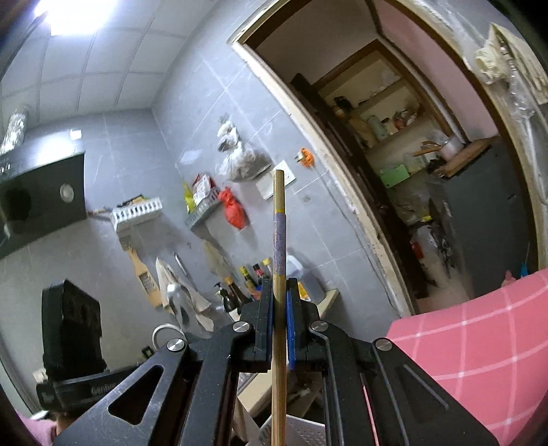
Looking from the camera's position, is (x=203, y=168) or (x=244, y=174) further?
(x=203, y=168)

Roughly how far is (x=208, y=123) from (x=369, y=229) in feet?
2.891

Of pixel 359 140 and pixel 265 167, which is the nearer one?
pixel 265 167

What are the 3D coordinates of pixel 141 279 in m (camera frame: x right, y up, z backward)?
(-0.594, -0.214, -0.790)

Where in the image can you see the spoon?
(175, 295)

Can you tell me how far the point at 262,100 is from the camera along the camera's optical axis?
0.732 m

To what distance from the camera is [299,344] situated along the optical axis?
6.9 centimetres

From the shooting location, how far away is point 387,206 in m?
1.360

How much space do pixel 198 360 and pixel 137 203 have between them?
3.137 ft

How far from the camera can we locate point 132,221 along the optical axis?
2.591 ft

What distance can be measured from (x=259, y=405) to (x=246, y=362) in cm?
50.6

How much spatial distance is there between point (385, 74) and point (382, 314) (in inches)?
75.47

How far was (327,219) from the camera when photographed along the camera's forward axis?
0.760m

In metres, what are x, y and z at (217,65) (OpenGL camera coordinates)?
(-0.282, 0.815, -0.773)

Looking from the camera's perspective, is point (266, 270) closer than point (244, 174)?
No

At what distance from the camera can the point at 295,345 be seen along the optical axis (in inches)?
2.73

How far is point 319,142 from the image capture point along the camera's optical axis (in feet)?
2.261

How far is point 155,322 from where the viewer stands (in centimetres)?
75.3
